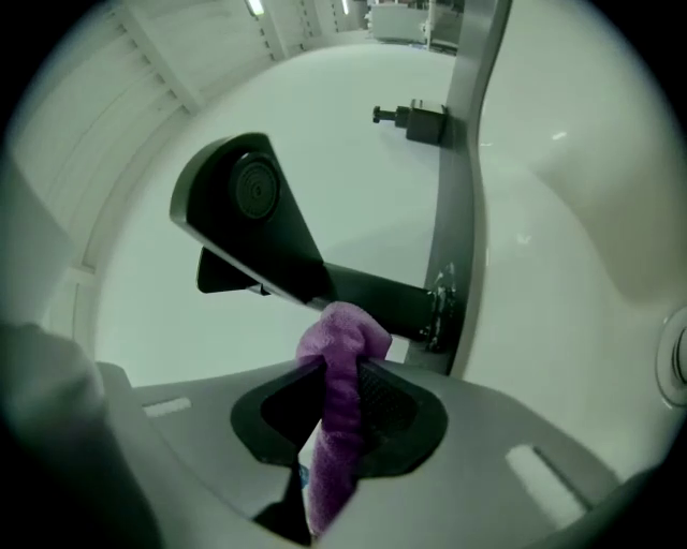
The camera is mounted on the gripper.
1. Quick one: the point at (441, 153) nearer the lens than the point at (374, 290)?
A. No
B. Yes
A. No
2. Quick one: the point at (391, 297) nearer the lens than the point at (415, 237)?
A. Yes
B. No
A. Yes
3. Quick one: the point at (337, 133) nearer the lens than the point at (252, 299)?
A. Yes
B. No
B. No
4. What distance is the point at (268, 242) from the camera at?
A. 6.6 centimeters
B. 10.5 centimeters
A. 6.6 centimeters
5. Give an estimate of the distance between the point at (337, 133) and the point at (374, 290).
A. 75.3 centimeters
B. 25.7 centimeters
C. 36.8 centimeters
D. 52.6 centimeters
C. 36.8 centimeters
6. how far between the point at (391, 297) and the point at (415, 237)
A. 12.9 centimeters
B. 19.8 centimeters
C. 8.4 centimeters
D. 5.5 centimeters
A. 12.9 centimeters
